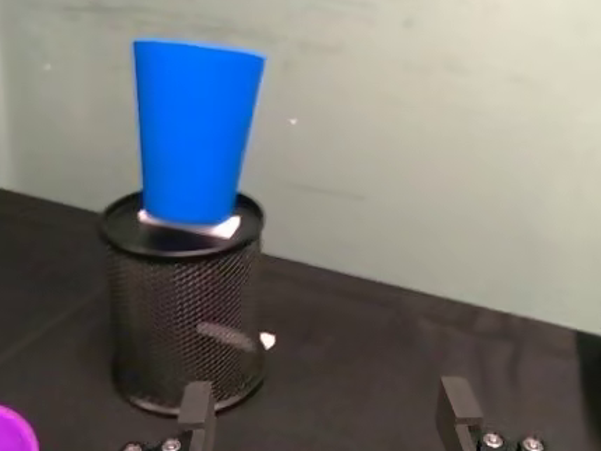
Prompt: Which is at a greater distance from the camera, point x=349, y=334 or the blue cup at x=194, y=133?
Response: It would be point x=349, y=334.

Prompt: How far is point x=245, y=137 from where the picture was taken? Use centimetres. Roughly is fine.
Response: The depth is 26 centimetres.

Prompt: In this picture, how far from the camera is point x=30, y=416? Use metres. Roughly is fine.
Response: 0.28 metres.

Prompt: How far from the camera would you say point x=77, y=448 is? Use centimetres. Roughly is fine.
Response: I'd say 26 centimetres.

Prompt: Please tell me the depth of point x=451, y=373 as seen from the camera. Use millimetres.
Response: 339 millimetres from the camera.

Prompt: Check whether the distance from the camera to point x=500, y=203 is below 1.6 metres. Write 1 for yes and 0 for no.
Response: 1

